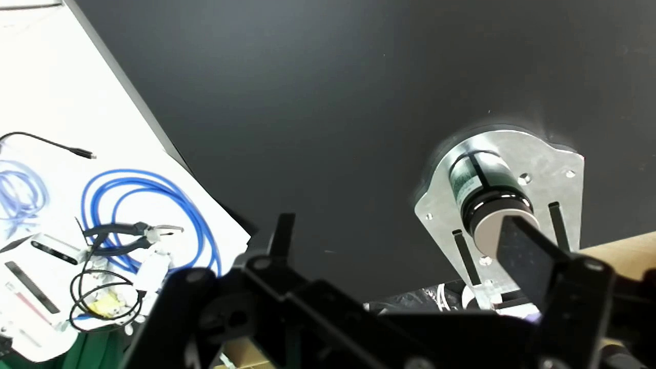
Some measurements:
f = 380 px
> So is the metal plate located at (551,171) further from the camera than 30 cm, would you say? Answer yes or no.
Yes
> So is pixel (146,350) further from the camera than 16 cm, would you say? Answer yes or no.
No
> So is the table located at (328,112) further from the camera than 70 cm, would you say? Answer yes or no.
No
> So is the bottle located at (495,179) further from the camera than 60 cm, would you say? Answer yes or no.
No
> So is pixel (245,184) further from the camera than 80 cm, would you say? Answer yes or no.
No
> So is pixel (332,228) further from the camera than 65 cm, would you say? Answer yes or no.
No
